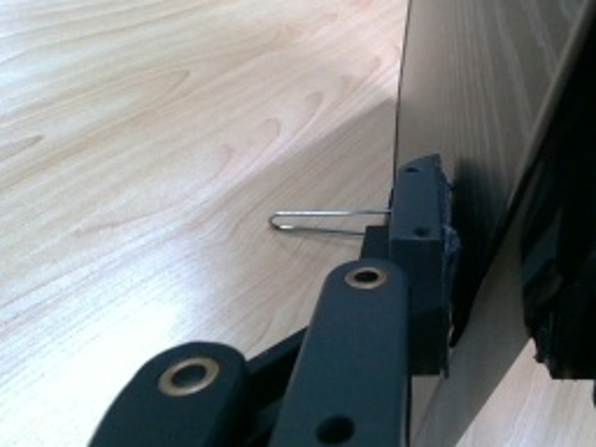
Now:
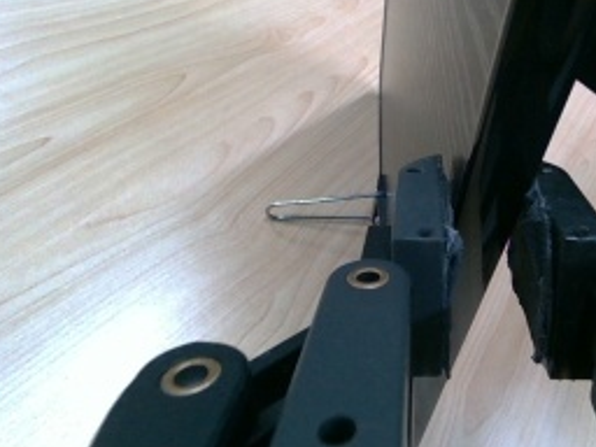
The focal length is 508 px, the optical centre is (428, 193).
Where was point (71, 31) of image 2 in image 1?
[69, 22]
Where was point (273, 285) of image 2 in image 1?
[273, 301]
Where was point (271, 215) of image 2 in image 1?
[273, 224]
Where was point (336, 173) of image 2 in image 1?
[344, 180]
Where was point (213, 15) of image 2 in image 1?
[220, 8]
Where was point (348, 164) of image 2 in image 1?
[356, 170]
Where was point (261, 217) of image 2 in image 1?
[263, 227]
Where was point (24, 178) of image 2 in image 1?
[11, 180]
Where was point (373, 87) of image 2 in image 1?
[386, 88]
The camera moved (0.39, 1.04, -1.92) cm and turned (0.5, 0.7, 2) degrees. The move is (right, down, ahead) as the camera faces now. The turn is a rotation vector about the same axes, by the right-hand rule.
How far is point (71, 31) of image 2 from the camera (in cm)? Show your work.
In image 1: (69, 22)
Lens distortion: small
Without the rotation = (69, 22) rotated by (-0.5, -0.7, -2) degrees = (55, 38)
Parallax in x = 55 - 71 = -16 px
Pixels from centre = 55 - 428 = -373 px
Depth = (focal length * move right - pixels from centre * move ahead) / parallax = (508 * 0.39 - (-373) * (-1.92)) / (-16) = (198.12 - 716.16) / (-16) = -518.04 / (-16) = 32.4 cm
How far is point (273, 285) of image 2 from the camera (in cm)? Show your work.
In image 1: (273, 301)
Lens distortion: small
Without the rotation = (273, 301) rotated by (-0.5, -0.7, -2) degrees = (270, 312)
Parallax in y = 312 - 285 = 27 px
Pixels from centre = 312 - 193 = 119 px
Depth = (focal length * move down - pixels from centre * move ahead) / parallax = (508 * 1.04 - 119 * (-1.92)) / 27 = (528.32 - (-228.48)) / 27 = 756.8 / 27 = 28.0 cm
